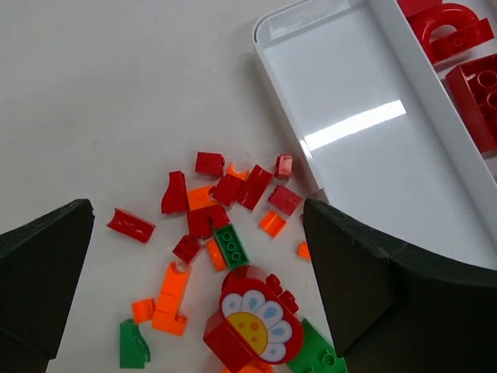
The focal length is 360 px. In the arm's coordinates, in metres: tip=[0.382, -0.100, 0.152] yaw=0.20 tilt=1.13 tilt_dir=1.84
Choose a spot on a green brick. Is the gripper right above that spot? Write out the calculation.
Green brick: pixel (227, 237)
Going straight down, the gripper lands at: (227, 227)
Offset right in the picture ≈ 0.000 m
Offset up in the picture ≈ -0.007 m
Picture right, in the arm's axes = (cos(yaw), sin(yaw)) = (cos(0.20), sin(0.20)) = (0.980, 0.199)
Picture up, in the arm's axes = (-sin(yaw), cos(yaw)) = (-0.199, 0.980)
Move = offset right × picture right + offset up × picture up = 0.000 × (0.980, 0.199) + (-0.007) × (-0.199, 0.980) = (0.001, -0.007) m
Target = tip + move = (0.382, -0.100) + (0.001, -0.007) = (0.383, -0.107) m
Length of the move = √(0.001² + (-0.007)²) = 0.007 m
Lined up (within 0.02 m)? 0.007 < 0.02, so yes
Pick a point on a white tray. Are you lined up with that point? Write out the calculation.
White tray: pixel (391, 154)
Going straight down, the gripper lands at: (227, 227)
Offset right in the picture ≈ 0.125 m
Offset up in the picture ≈ 0.053 m
Picture right, in the arm's axes = (cos(yaw), sin(yaw)) = (cos(0.20), sin(0.20)) = (0.980, 0.199)
Picture up, in the arm's axes = (-sin(yaw), cos(yaw)) = (-0.199, 0.980)
Move = offset right × picture right + offset up × picture up = 0.125 × (0.980, 0.199) + 0.053 × (-0.199, 0.980) = (0.112, 0.077) m
Target = tip + move = (0.382, -0.100) + (0.112, 0.077) = (0.494, -0.023) m
Length of the move = √(0.112² + 0.077²) = 0.136 m
Lined up (within 0.02 m)? 0.136 ≥ 0.02, so no
